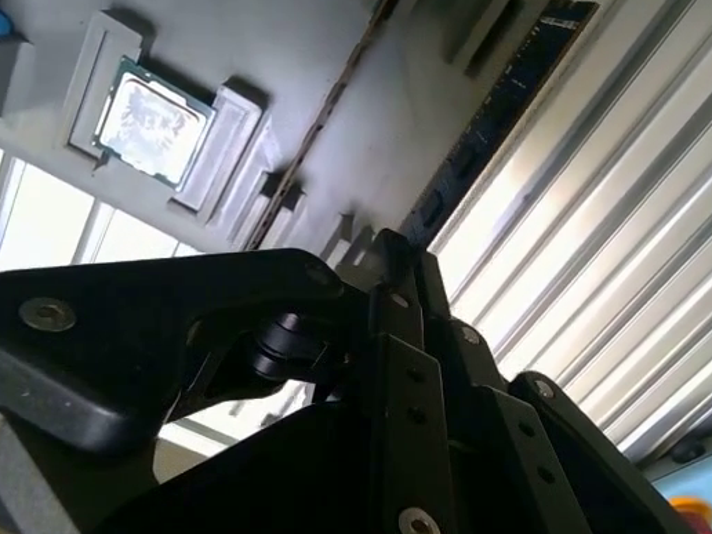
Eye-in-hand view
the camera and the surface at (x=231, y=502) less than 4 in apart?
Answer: yes
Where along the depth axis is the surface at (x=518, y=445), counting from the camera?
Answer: Roughly 8.1 cm from the viewpoint.
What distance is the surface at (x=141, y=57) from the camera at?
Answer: About 20.4 cm.
